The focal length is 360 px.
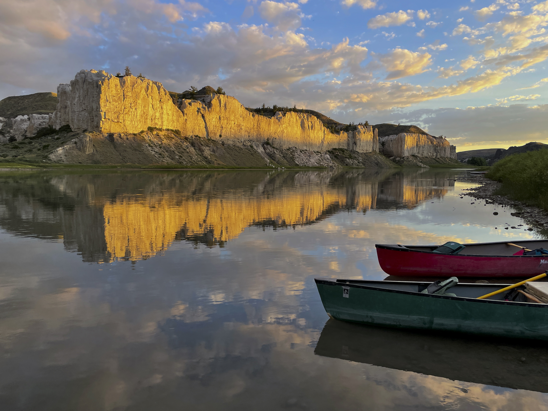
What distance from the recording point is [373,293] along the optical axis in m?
6.97

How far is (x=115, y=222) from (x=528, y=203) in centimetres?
2912

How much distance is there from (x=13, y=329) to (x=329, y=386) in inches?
243

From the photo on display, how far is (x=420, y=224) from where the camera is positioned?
1964 centimetres

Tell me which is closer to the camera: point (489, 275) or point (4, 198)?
point (489, 275)

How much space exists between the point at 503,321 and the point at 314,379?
12.4 feet

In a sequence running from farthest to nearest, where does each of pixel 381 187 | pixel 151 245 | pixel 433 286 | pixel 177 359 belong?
pixel 381 187 → pixel 151 245 → pixel 433 286 → pixel 177 359

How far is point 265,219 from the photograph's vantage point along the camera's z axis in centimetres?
2050

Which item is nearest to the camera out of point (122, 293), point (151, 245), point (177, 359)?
point (177, 359)

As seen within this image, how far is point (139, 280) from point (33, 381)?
14.7ft

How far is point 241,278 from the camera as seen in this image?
10.2 meters

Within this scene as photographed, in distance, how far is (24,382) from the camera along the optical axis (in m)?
5.36

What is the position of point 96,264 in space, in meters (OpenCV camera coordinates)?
(-5.61, 1.88, 11.26)

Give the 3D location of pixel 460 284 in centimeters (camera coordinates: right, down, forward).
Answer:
(397, 168, 756)

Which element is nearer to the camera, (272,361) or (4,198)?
(272,361)

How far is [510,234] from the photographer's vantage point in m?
17.3

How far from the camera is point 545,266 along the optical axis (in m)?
10.1

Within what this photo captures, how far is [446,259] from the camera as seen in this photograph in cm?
1027

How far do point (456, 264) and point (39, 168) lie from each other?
8656cm

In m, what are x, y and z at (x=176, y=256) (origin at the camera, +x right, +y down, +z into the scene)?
(-3.40, 1.76, 12.38)

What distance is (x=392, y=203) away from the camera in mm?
30188

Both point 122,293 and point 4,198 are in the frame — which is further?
point 4,198

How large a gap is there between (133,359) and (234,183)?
4390 cm
